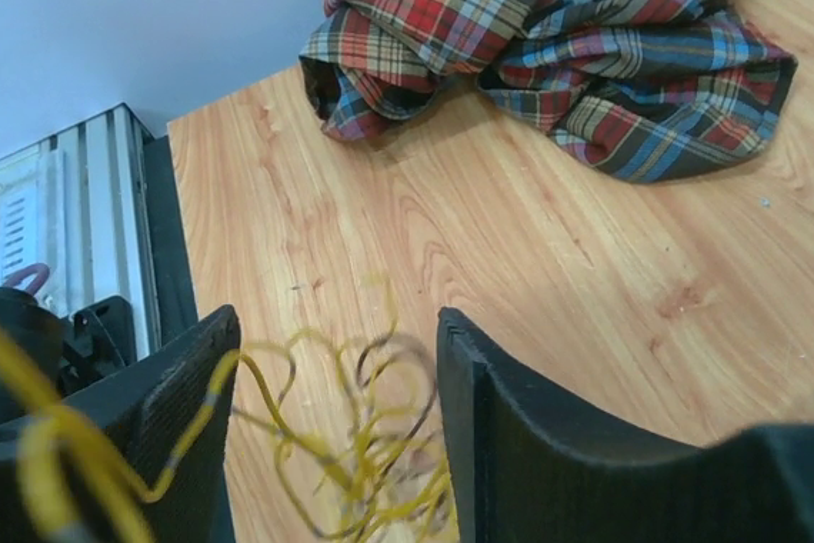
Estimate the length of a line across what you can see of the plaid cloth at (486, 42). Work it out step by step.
True size ≈ 28.8 cm
Edge pixels: (309, 42), (770, 42)
Size in pixels = 770 − 309 = 461 px
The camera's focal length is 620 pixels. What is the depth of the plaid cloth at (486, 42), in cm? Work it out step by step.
Depth = focal length × true size ÷ size in pixels = 620 × 28.8 ÷ 461 = 38.7 cm
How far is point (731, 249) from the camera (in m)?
0.349
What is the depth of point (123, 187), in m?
0.516
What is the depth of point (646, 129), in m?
0.373
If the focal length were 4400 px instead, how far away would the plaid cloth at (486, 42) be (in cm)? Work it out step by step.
Depth = focal length × true size ÷ size in pixels = 4400 × 28.8 ÷ 461 = 274.9 cm
